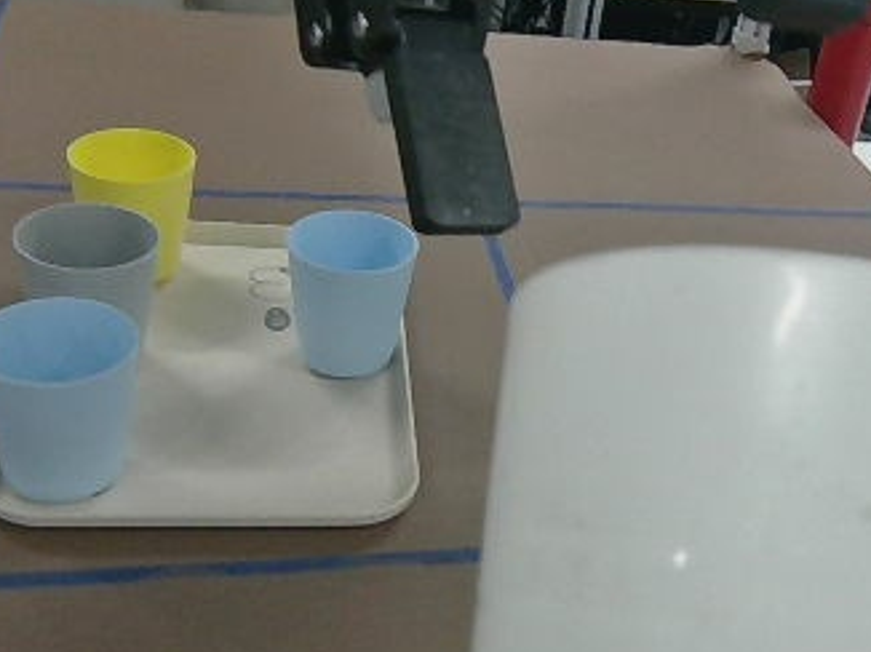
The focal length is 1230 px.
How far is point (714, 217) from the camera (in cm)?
105.2
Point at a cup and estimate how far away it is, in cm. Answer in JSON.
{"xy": [54, 359], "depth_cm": 64.0}
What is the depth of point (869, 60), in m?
1.314
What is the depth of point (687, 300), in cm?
11.1
